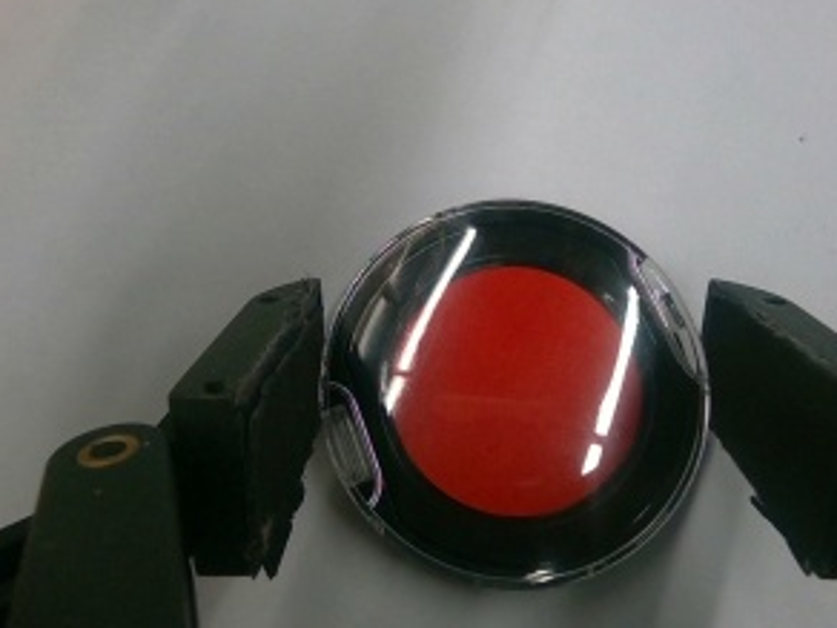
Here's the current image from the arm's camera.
- the red disc breadth (inches): 1.3
- distance camera to the red disc (inches): 3.4
